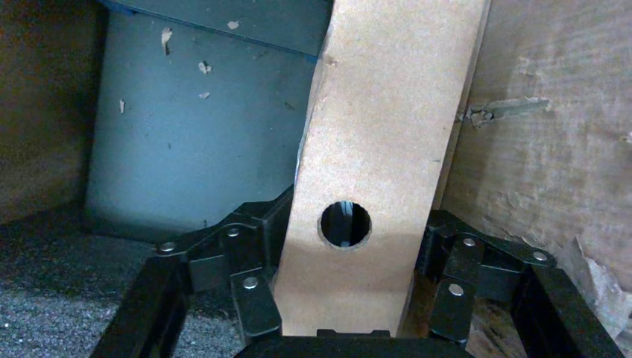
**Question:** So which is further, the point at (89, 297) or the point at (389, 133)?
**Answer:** point at (89, 297)

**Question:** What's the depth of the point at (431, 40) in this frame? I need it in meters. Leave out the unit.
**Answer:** 0.113

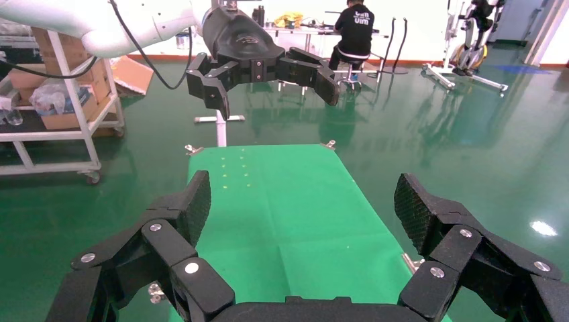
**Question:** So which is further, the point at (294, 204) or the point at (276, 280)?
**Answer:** point at (294, 204)

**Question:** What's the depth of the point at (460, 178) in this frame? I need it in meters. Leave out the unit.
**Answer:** 2.206

